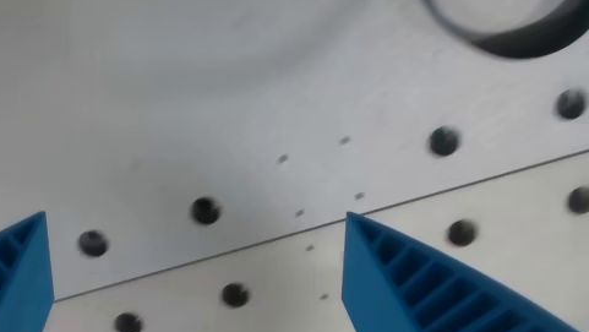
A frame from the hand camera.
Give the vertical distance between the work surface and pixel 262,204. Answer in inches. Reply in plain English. Pixel 262,204 is 0.0 inches above the work surface.
